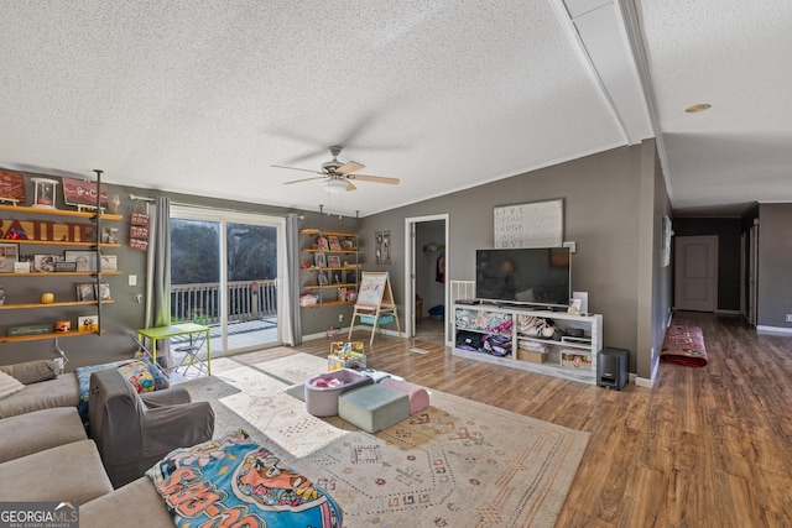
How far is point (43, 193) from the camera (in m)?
3.56
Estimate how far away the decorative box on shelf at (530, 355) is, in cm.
437.9
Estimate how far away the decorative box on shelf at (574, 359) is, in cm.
408.2
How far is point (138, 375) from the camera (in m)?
2.71
